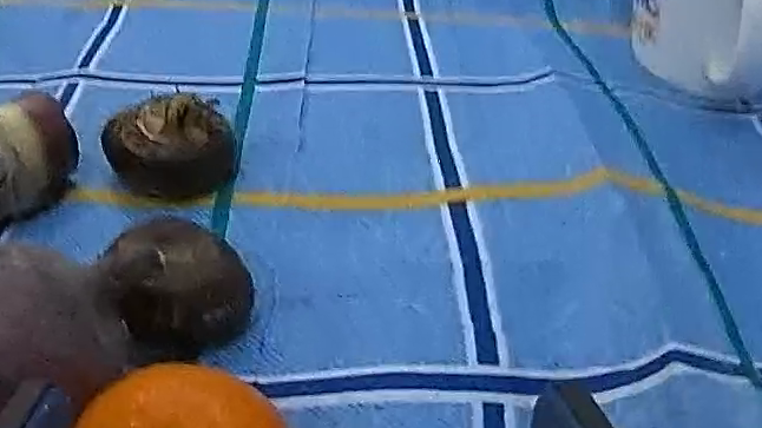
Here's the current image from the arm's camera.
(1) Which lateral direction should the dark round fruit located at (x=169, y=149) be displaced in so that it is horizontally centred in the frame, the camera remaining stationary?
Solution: right
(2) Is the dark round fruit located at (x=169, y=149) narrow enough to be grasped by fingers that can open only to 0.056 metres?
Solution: Yes
